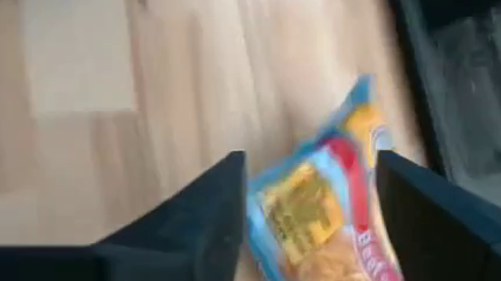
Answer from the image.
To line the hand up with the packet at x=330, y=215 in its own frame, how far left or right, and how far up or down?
right by 1.3 cm, down by 6.0 cm
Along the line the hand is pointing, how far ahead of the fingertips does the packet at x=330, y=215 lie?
5.5 cm
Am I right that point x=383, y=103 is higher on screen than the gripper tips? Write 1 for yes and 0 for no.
1
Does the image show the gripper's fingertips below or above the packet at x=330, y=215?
above
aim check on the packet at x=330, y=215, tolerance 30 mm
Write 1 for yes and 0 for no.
0
